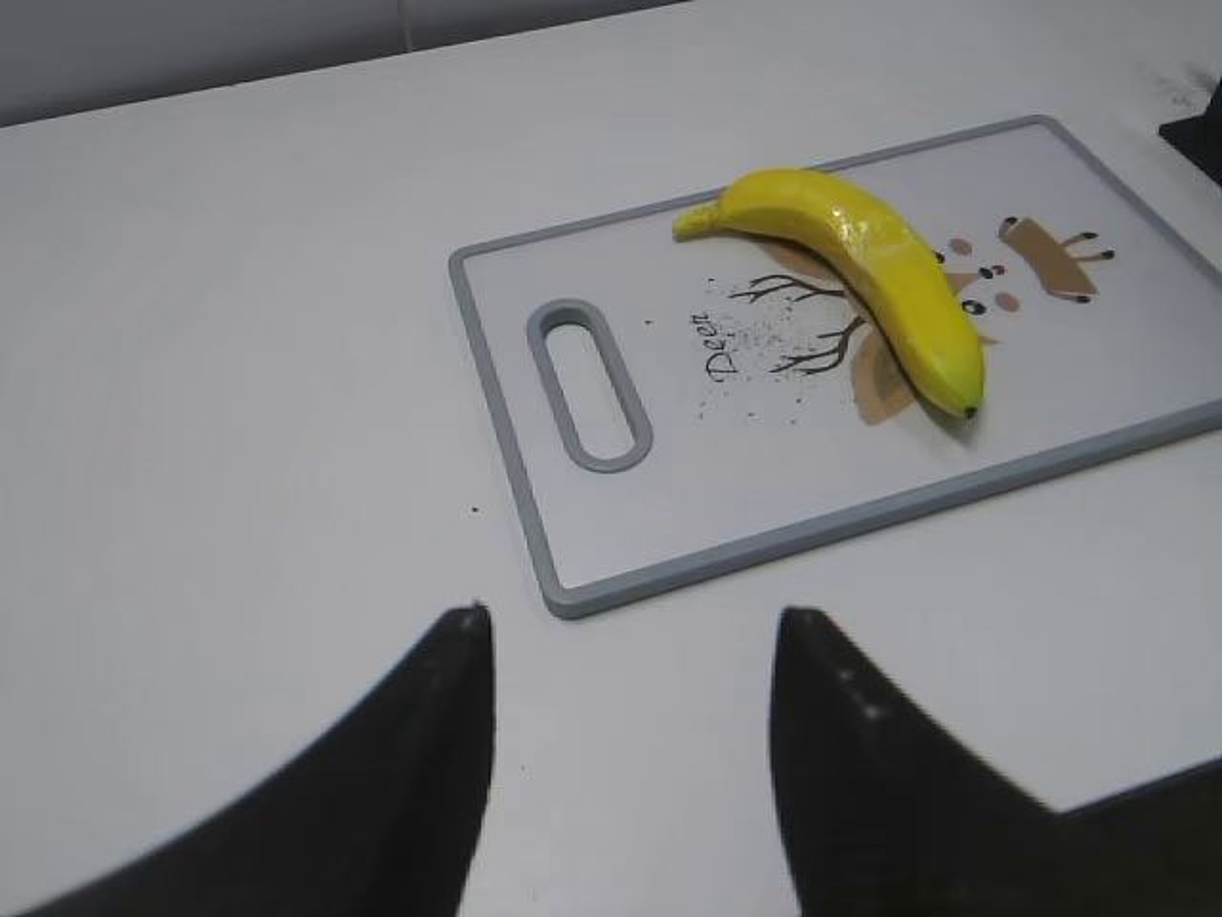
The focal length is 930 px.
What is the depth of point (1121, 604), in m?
0.368
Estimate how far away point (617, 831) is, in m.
0.322
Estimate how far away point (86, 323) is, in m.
0.485
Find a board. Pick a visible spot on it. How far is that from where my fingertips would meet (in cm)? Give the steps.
Where the fingertips would meet: at (633, 683), depth: about 12.0 cm
Board: at (783, 438), depth: about 41.5 cm
Ahead = object depth - fingertip depth = 41.5 - 12.0 = 29.5 cm
Right of the fingertips: about 7.2 cm
Down from the fingertips: about -2.9 cm
Straight-line distance = sqrt(ahead^2 + right^2 + down^2) = sqrt(29.5^2 + 7.2^2 + (-2.9)^2) = 30.5 cm
